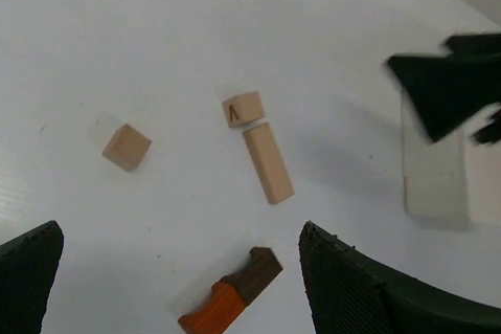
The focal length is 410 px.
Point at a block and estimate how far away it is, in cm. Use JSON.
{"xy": [260, 141], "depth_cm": 46.0}
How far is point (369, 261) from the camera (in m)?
0.105
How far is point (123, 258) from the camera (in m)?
0.390
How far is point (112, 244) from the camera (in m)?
0.386
